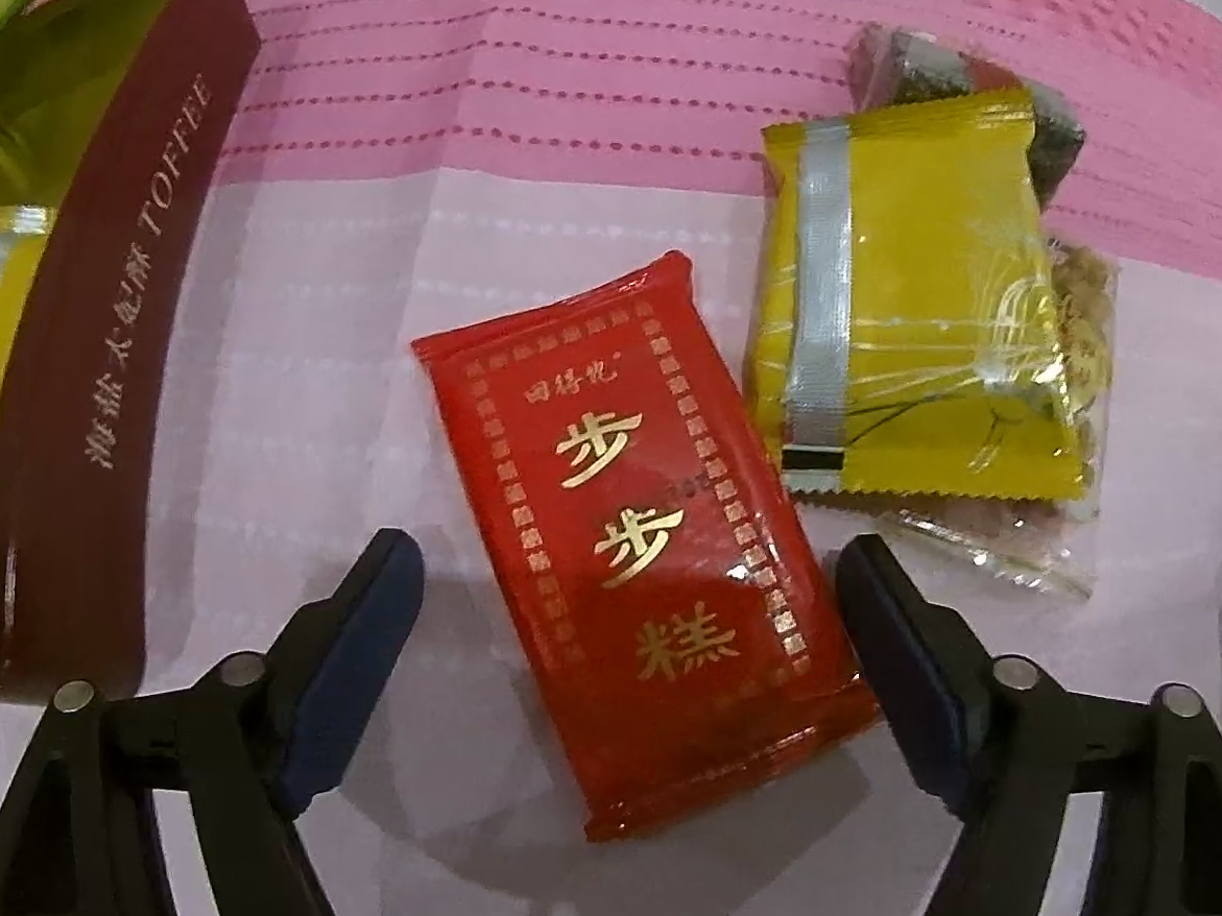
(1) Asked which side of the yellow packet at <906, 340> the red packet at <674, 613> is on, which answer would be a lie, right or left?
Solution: Right
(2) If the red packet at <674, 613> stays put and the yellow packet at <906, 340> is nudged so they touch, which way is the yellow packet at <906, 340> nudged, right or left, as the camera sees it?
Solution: Left
